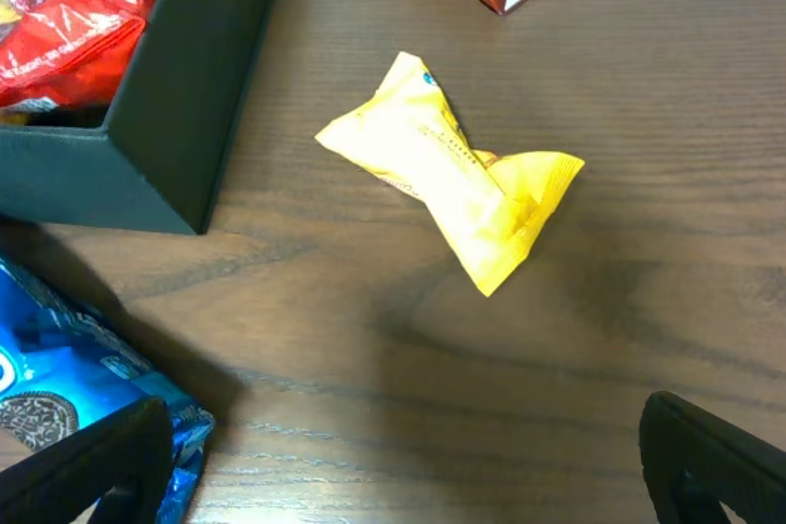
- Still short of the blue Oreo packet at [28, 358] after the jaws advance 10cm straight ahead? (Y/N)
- N
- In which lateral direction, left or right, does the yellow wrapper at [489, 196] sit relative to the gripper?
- right
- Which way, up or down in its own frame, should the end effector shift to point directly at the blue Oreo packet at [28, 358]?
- down
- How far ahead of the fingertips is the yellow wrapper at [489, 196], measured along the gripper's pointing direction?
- roughly 10.7cm
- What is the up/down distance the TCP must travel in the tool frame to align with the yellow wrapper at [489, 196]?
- up: 1.5cm
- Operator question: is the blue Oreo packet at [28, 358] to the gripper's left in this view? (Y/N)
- Y
